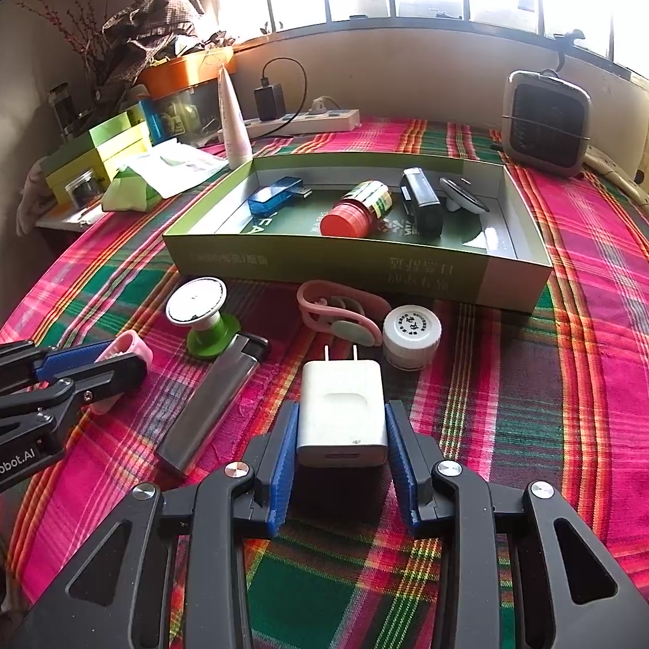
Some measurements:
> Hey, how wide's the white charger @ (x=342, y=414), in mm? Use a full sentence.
Measured across, the white charger @ (x=342, y=414) comes to 31 millimetres.
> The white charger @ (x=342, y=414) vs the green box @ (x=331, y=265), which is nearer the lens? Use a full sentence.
Between the white charger @ (x=342, y=414) and the green box @ (x=331, y=265), the one more in the foreground is the white charger.
